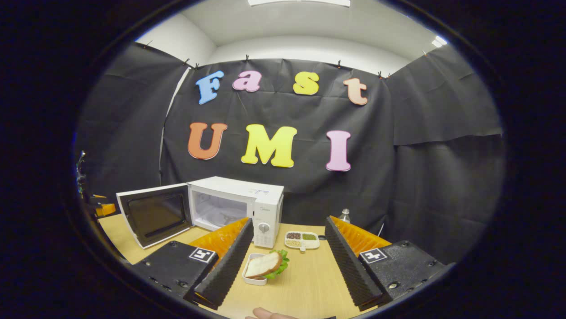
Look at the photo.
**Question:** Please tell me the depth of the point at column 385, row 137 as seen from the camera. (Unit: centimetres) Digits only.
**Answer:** 82.9

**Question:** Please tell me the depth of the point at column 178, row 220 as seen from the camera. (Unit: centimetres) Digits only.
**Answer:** 45.8

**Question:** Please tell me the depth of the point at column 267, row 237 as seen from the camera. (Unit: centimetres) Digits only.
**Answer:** 47.5

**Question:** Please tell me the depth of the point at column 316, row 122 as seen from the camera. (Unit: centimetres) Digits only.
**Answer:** 91.2

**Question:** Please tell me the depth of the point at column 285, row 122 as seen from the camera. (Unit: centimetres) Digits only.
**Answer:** 93.7

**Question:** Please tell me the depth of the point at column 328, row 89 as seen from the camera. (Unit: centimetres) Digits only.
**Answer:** 91.0

